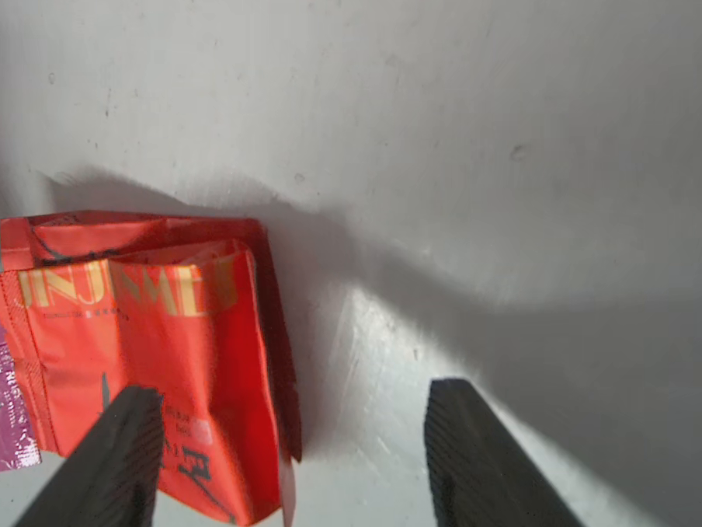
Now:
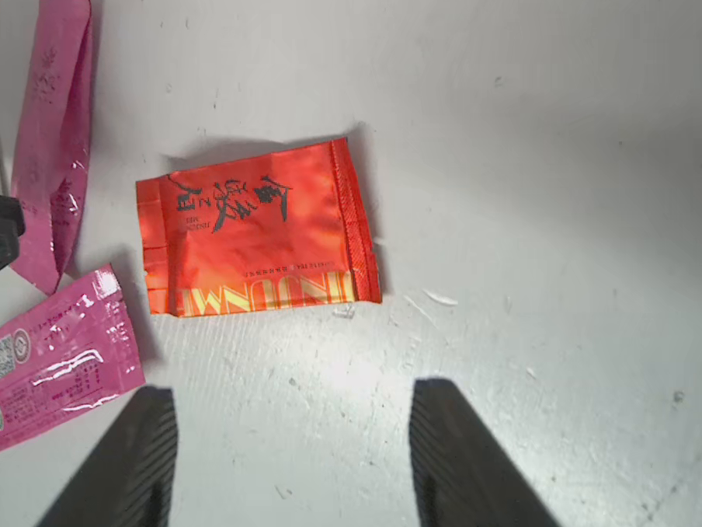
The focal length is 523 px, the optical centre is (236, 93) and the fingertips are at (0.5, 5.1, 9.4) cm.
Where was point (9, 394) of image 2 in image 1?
out of view
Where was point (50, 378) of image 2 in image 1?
out of view
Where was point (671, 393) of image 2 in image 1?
out of view
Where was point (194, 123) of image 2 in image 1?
[83, 134]
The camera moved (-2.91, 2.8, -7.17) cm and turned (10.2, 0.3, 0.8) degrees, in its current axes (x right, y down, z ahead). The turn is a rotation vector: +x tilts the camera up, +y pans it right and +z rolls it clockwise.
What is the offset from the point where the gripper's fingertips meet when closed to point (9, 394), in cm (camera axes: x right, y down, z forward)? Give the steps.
In image 1: out of view, so can't triangulate
Estimated depth ≈ 27.0 cm
Right of the camera ≈ -11.8 cm
Down from the camera ≈ 14.5 cm
From the fingertips = (right, down, depth) - fingertips = (-11.8, 14.5, 27.0) - (0.5, 5.1, 9.4) = (-12.3, 9.4, 17.6) cm
If I closed now, would that point be between the fingertips? no
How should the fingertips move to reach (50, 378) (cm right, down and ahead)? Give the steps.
In image 1: out of view, so can't triangulate
Estimated depth ≈ 25.7 cm
Right of the camera ≈ -9.2 cm
Down from the camera ≈ 13.1 cm
From the fingertips = (right, down, depth) - fingertips = (-9.2, 13.1, 25.7) - (0.5, 5.1, 9.4) = (-9.7, 8.0, 16.3) cm
If I closed now, would that point be between the fingertips? no
